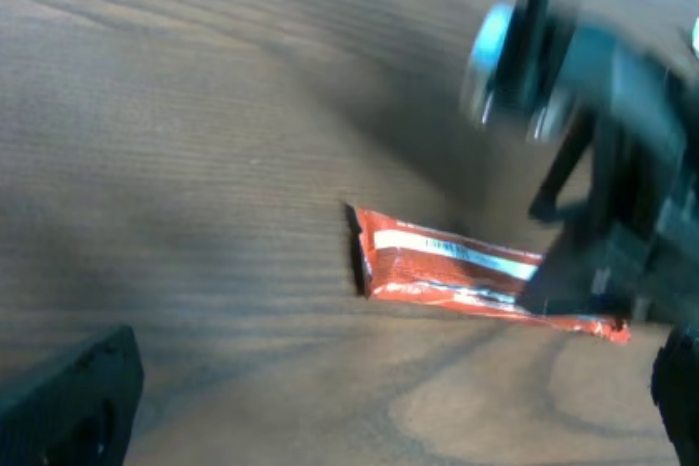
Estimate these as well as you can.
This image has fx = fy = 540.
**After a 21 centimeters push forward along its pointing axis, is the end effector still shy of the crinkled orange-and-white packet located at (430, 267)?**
Nope

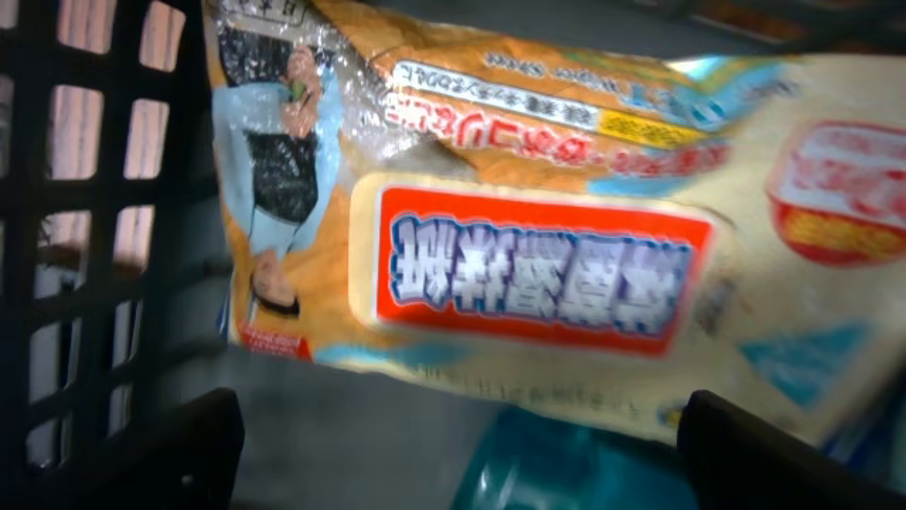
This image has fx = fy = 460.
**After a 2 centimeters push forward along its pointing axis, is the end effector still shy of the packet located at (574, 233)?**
Yep

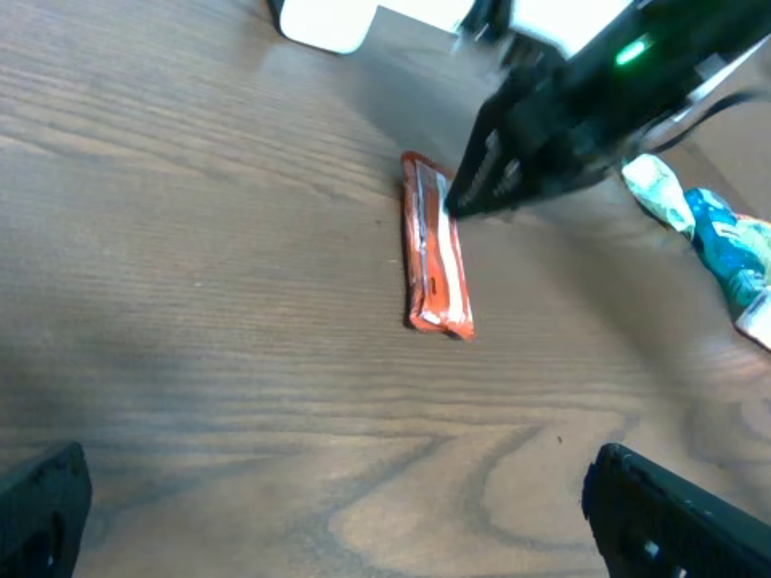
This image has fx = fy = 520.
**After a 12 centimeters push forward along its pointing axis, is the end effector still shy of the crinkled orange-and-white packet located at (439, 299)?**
Yep

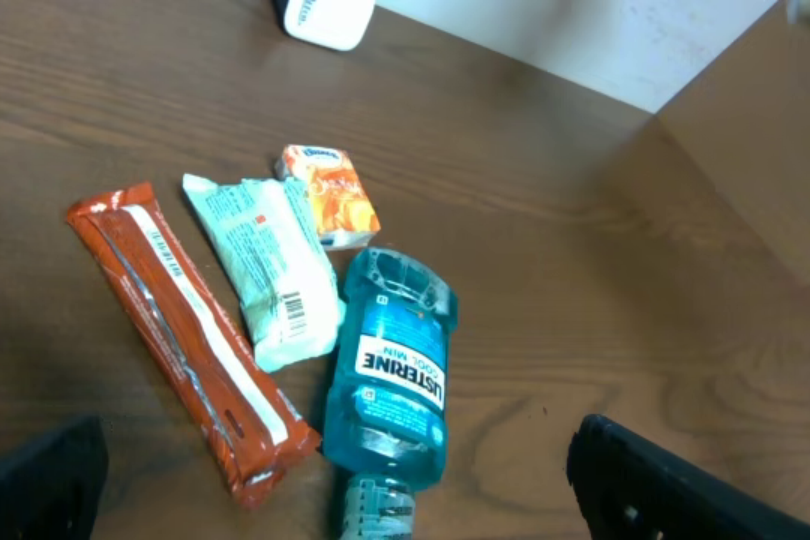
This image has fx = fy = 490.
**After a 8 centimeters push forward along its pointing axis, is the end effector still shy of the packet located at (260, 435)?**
Yep

